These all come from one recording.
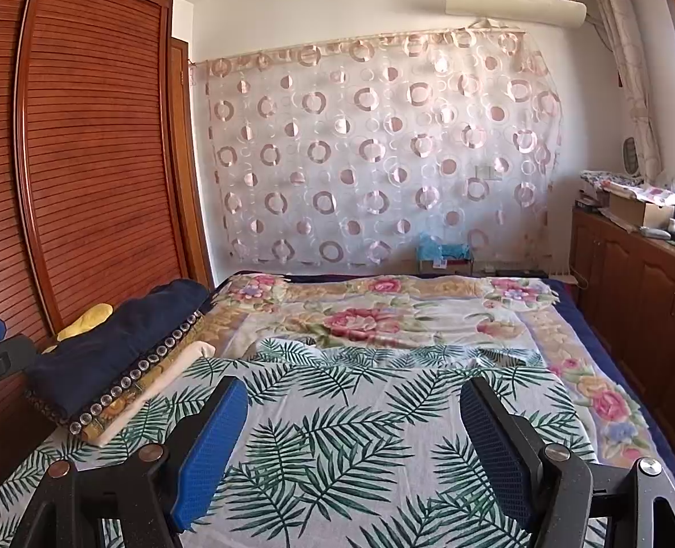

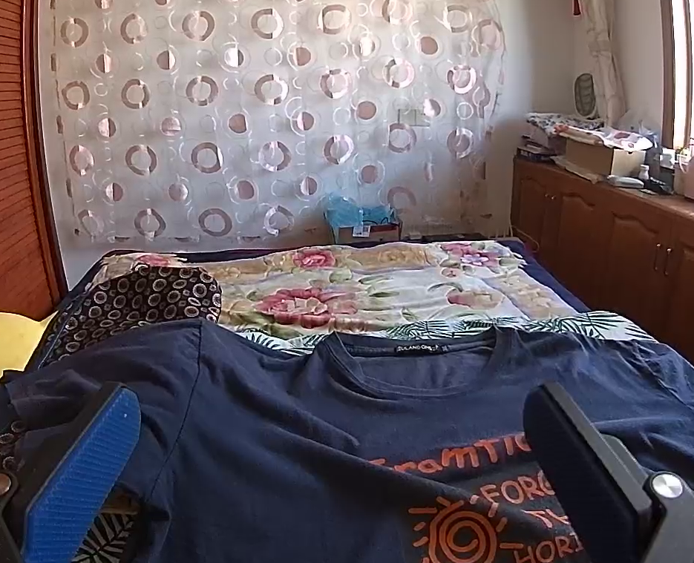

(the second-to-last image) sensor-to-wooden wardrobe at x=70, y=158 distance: 2.5 ft
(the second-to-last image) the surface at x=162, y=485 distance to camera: 0.2 ft
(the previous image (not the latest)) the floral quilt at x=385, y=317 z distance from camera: 3.9 ft
